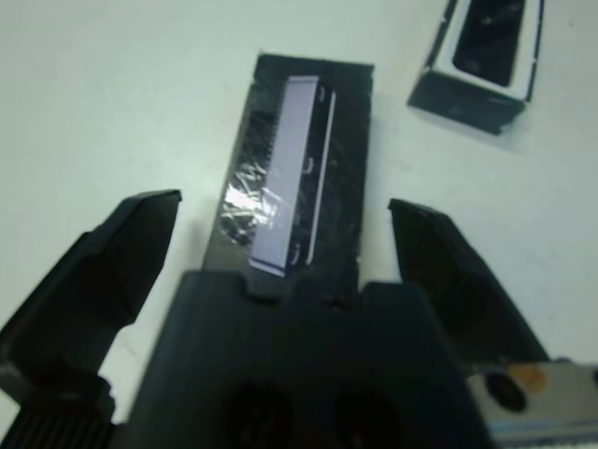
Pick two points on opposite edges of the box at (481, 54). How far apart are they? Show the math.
True span ≈ 5.1 cm
Endpoints: (436, 39), (534, 73)
Span in the image = √((534 − 436)² + (73 − 39)²) = 104 px
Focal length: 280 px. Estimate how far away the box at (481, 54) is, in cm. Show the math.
Distance = focal length × true span / span in the image = 280 × 5.1 / 104 = 13.7 cm
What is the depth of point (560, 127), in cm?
14.7
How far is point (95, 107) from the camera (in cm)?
15.0
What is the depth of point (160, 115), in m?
0.149
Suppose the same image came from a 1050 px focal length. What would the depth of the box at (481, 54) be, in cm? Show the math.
Distance = focal length × true span / span in the image = 1050 × 5.1 / 104 = 51.5 cm
